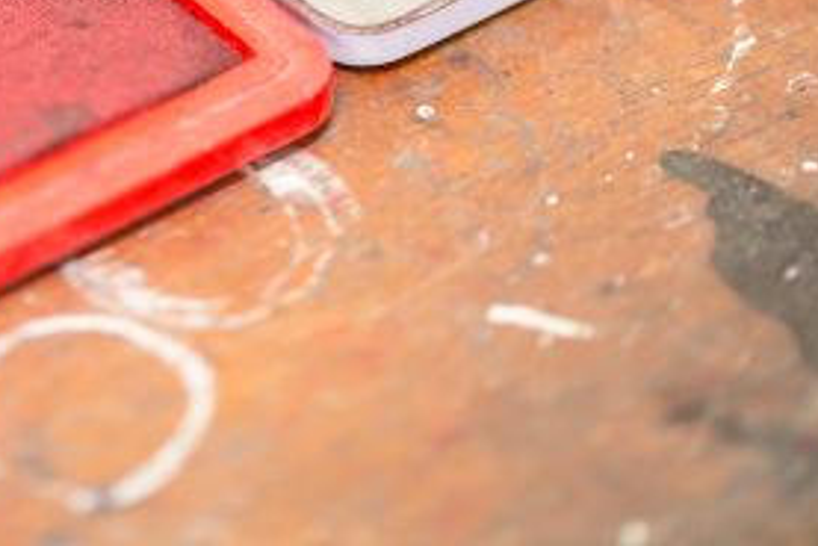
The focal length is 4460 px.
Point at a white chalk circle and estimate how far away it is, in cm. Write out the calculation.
Pixel: (237, 305)
Edge pixels: (95, 305), (358, 205)
Span in pixels = √((358 - 95)² + (305 - 205)²) = 281 px
Actual span ≈ 2.9 cm
Depth = focal length · actual span / span in pixels = 4460 · 2.9 / 281 = 46.0 cm
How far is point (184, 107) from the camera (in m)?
0.455
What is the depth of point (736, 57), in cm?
47.4
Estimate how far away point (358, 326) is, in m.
0.446
